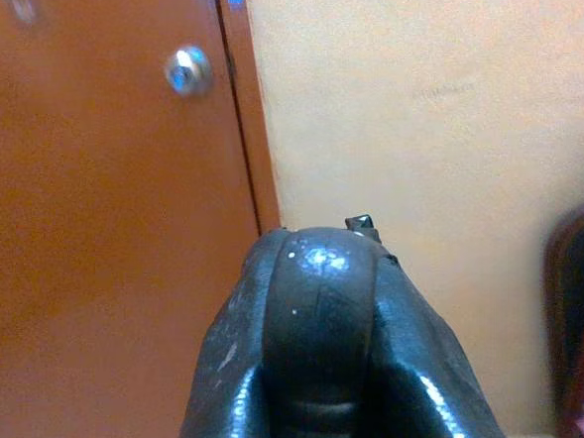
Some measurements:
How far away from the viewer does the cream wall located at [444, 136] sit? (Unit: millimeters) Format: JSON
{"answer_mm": 577}
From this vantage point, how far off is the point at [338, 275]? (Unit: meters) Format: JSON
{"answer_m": 0.061}
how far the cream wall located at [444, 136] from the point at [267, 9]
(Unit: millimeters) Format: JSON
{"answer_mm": 298}
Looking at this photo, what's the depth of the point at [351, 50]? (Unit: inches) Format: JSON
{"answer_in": 20.9}
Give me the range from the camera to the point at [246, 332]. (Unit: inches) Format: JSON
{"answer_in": 2.4}
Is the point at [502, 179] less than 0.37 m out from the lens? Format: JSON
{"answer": false}
